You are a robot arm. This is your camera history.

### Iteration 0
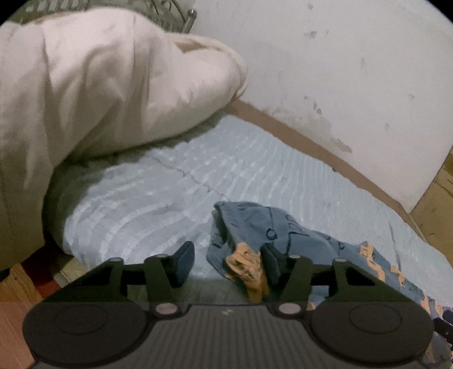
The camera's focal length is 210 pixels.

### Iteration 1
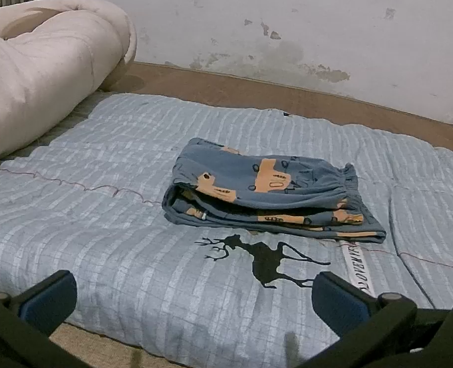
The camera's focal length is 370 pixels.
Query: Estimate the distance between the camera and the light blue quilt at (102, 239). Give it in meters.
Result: Approx. 0.292 m.
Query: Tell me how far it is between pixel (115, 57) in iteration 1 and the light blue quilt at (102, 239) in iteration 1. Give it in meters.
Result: Approx. 0.697 m.
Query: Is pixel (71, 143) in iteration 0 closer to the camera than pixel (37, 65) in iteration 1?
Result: Yep.
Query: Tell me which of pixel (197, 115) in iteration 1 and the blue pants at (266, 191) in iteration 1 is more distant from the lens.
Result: Pixel (197, 115) in iteration 1.
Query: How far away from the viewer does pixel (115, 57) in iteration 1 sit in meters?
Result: Approx. 0.862 m.
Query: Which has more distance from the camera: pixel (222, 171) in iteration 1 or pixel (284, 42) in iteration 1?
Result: Pixel (284, 42) in iteration 1.
